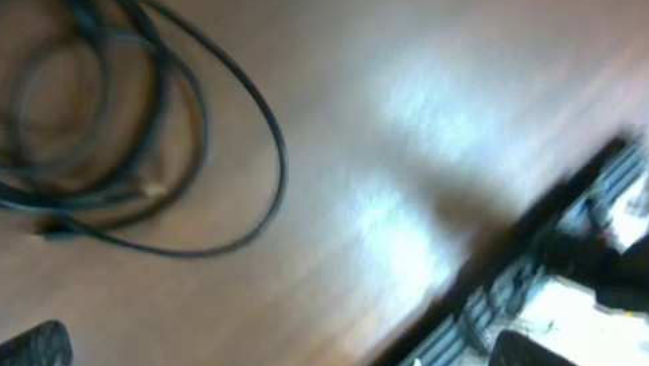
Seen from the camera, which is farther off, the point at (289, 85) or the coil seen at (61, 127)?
the point at (289, 85)
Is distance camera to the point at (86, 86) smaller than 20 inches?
yes
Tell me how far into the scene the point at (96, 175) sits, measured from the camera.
11.4 inches
